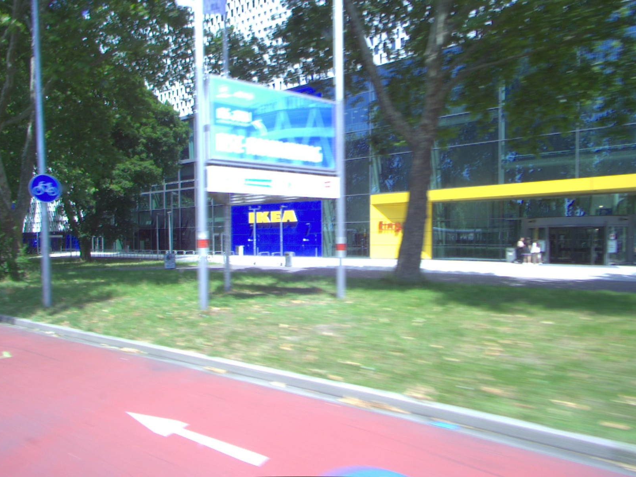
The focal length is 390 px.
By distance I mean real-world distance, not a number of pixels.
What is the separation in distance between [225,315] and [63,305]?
13.2ft

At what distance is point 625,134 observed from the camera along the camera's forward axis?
32.0 feet

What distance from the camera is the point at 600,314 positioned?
23.7 ft

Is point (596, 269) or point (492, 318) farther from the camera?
point (596, 269)

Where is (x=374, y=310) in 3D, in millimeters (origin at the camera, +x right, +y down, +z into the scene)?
(1061, 1309, 7385)

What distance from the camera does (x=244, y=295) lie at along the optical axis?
932 centimetres

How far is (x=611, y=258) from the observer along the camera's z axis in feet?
92.1

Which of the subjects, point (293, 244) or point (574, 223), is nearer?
point (574, 223)

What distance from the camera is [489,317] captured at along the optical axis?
22.5 ft

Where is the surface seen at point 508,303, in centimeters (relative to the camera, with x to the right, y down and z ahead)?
(405, 134, 845)

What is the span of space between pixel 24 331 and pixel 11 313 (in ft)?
6.01

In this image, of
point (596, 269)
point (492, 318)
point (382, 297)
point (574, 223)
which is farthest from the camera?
point (574, 223)

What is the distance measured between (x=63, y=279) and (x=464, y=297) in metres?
13.1

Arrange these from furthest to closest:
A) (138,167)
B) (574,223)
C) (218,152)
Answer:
(138,167) → (574,223) → (218,152)

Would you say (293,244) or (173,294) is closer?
(173,294)

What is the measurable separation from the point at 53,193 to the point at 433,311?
8.41 metres

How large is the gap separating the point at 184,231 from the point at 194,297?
37.5 metres

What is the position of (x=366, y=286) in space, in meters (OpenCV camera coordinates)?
(1.40, 1.35, 11.43)

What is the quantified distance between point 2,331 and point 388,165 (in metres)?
48.9

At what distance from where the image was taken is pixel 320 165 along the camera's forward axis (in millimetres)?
8672

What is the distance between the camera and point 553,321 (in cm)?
639

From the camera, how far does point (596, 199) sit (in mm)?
25713

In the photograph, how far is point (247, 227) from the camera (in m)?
39.4
